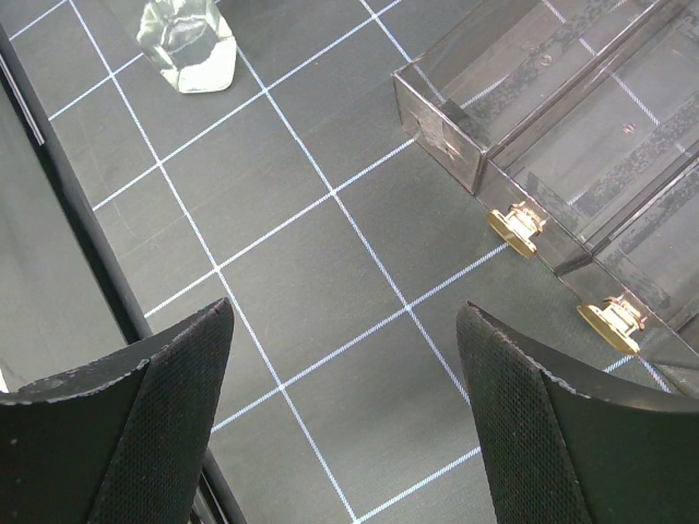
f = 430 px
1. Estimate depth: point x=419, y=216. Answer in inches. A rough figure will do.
About 12 in
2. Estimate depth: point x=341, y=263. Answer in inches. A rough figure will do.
About 13 in
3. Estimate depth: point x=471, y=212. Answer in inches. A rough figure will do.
About 12 in
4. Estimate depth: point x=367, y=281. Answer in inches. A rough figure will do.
About 12 in
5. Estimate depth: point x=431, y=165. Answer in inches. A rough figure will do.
About 13 in
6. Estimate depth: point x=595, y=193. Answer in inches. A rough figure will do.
About 12 in
